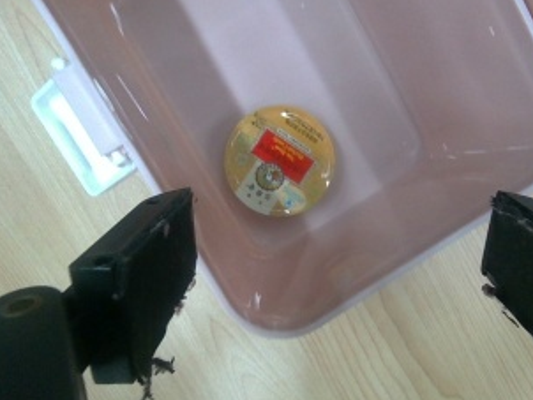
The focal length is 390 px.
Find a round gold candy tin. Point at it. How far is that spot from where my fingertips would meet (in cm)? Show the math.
Where the fingertips would meet: at (331, 217), depth ≈ 11.2 cm
Round gold candy tin: at (279, 155), depth ≈ 24.1 cm
Forward = object depth − fingertip depth = 24.1 − 11.2 = 12.9 cm
Right of the fingertips ≈ -2.2 cm
Down from the fingertips ≈ -3.1 cm
Total distance = √(forward² + right² + down²) = √(12.9² + (-2.2)² + (-3.1)²) = 13.4 cm
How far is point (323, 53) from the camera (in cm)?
26.1
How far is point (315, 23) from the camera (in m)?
0.26
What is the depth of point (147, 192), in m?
0.26
